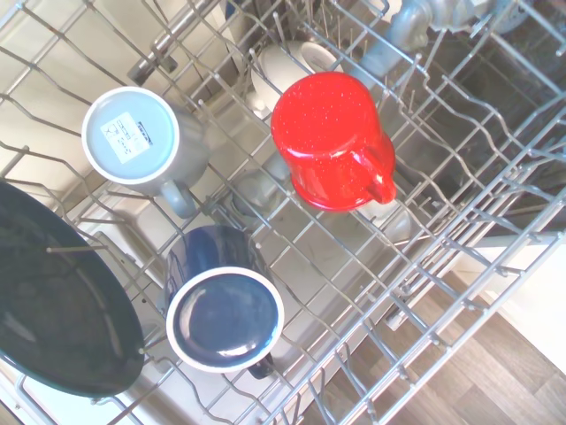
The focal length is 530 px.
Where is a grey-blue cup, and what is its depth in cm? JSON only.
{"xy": [134, 139], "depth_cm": 41.2}
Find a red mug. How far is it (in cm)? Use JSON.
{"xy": [329, 139], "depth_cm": 37.9}
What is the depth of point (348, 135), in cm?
37.6
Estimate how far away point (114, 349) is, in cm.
42.1
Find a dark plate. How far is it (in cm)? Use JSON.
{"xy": [53, 301], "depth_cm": 40.3}
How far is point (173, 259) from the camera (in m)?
0.422
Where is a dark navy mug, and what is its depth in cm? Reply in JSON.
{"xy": [221, 312], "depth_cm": 38.7}
